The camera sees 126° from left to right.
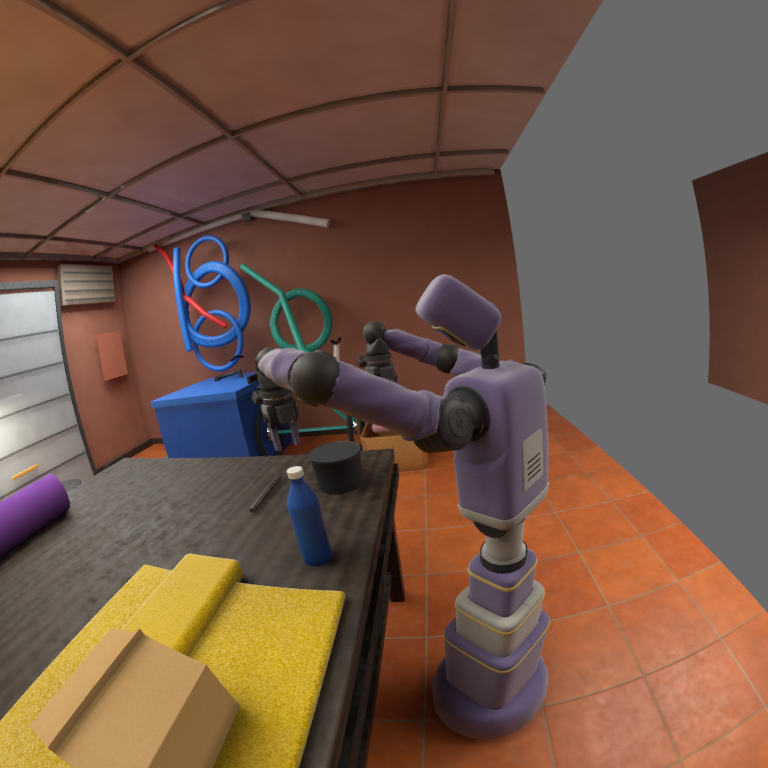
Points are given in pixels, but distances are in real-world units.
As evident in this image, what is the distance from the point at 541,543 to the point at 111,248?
18.684ft

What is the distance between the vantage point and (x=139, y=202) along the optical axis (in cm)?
259.0

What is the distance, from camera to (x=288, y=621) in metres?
0.56

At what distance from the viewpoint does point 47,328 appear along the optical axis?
2.73 m

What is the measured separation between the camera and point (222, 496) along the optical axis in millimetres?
1174

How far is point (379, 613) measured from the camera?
28.42 inches

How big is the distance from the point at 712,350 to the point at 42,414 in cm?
908.5

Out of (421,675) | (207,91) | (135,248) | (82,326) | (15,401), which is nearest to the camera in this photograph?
(421,675)

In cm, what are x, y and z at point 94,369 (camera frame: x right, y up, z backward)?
(-401.6, 20.1, -366.4)

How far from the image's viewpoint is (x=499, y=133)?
8.261 feet

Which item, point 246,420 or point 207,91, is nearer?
point 207,91

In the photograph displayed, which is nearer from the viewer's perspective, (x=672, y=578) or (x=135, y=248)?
(x=672, y=578)

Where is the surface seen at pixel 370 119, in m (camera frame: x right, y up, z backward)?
(-0.107, 2.094, -2.206)

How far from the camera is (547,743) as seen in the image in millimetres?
645

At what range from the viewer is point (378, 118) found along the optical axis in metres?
2.20

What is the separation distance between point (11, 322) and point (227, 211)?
117.83 inches

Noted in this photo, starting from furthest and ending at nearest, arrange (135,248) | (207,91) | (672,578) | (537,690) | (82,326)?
(135,248), (82,326), (207,91), (672,578), (537,690)

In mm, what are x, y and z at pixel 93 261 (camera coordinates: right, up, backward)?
(-4167, 1757, -3554)

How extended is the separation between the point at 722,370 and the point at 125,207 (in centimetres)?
798.1

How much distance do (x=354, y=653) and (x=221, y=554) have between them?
512 mm

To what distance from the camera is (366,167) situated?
3199 mm

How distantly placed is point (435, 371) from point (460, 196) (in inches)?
82.45
